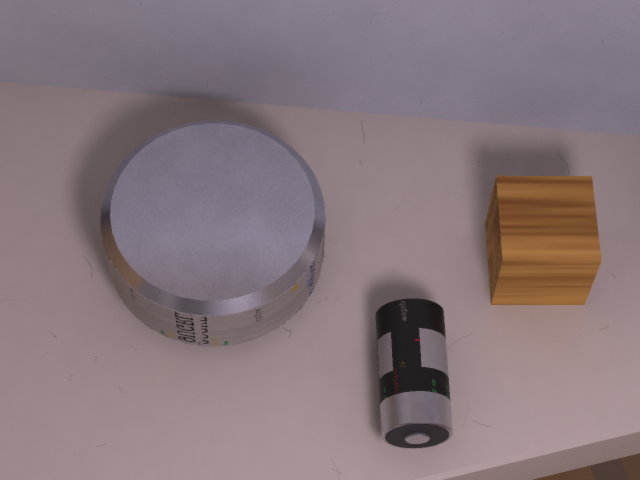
the battery at (413,374) est. width - 2.5 cm
the can at (213,232) est. width - 8.3 cm
object length the battery at (413,374) - 5.5 cm
